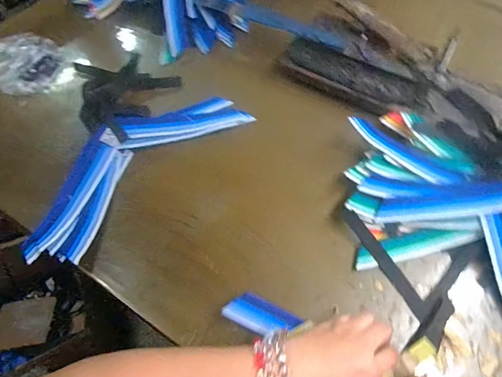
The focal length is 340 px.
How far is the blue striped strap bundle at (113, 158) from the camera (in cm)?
50.1
